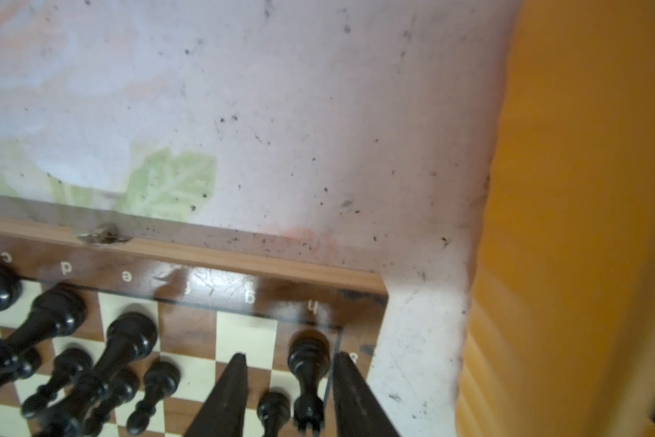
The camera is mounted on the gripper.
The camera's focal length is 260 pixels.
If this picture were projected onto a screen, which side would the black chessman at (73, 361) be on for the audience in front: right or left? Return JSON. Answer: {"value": "left"}
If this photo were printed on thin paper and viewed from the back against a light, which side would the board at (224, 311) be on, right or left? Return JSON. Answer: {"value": "right"}
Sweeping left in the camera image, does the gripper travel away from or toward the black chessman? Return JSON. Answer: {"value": "toward"}
